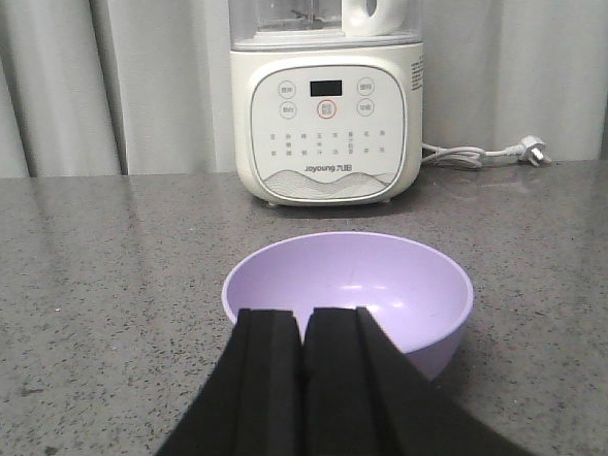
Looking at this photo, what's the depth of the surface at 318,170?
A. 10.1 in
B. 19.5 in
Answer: B
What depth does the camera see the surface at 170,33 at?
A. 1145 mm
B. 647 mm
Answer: B
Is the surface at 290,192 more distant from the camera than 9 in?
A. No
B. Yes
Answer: B
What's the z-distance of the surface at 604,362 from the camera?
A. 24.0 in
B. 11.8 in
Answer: B
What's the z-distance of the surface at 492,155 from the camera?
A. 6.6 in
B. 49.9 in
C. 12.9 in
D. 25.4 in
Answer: D
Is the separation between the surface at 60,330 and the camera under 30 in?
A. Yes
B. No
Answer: A
